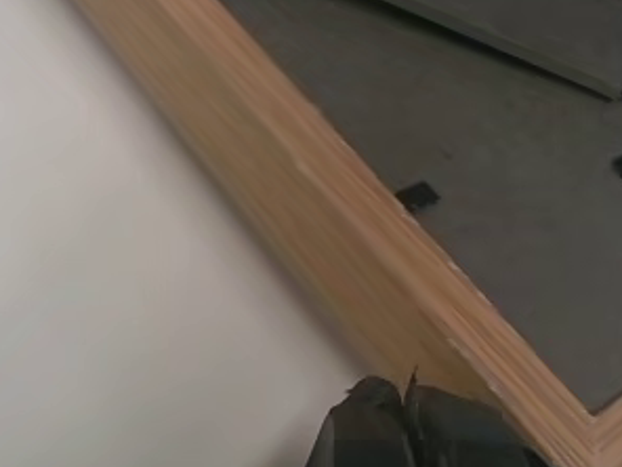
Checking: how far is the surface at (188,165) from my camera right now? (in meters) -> Maybe 0.152 meters.
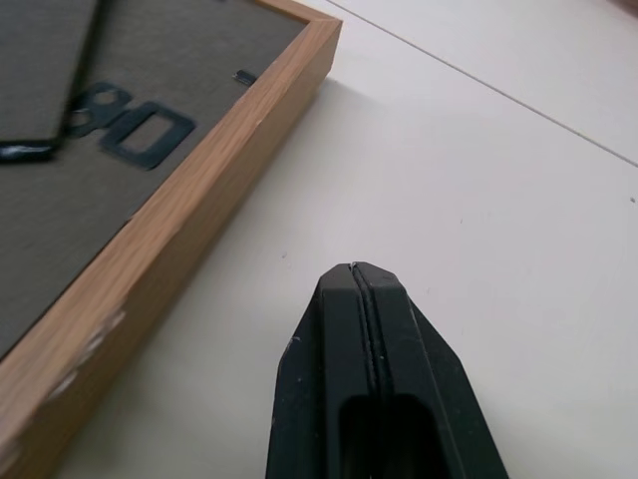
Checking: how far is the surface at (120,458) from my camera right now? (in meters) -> Maybe 0.085 meters.
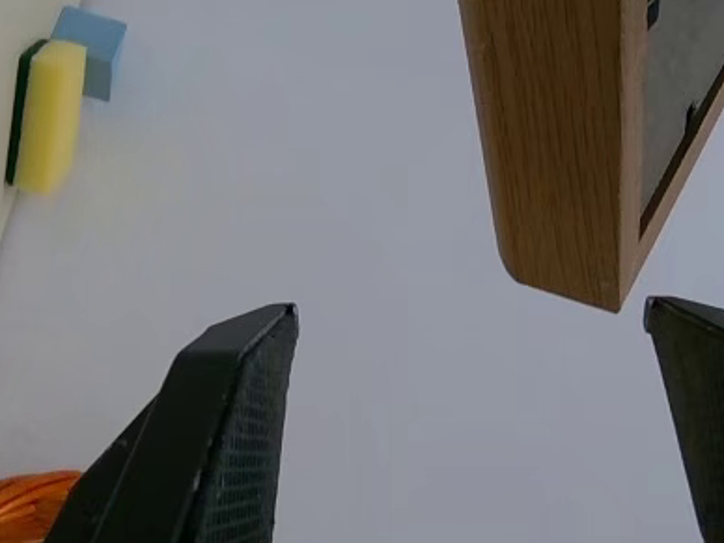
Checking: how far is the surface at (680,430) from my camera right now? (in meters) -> Maybe 0.097 meters.
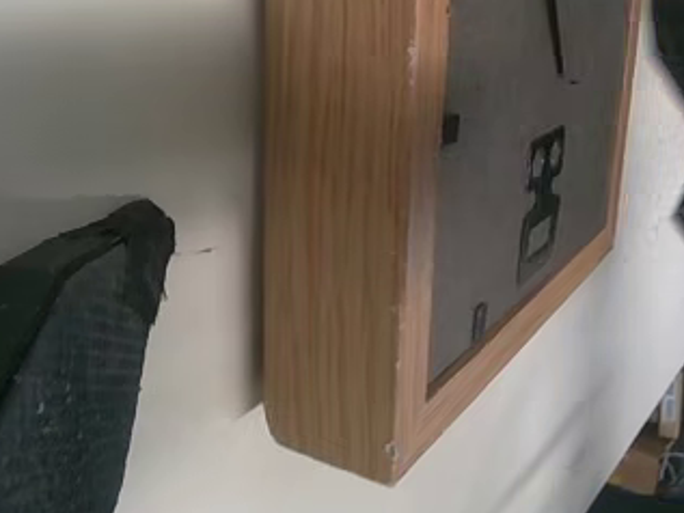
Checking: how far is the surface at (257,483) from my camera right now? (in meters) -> Maybe 0.141 meters.
